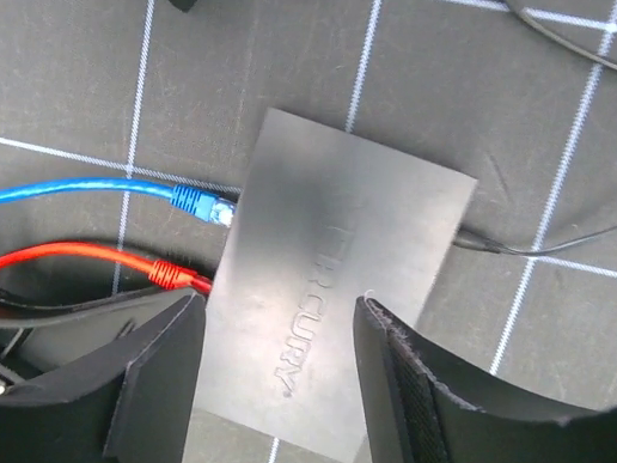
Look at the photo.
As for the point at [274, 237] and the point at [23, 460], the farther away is the point at [274, 237].
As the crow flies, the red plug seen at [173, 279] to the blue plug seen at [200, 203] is 0.043 m.
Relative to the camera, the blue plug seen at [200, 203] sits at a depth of 0.230 m.
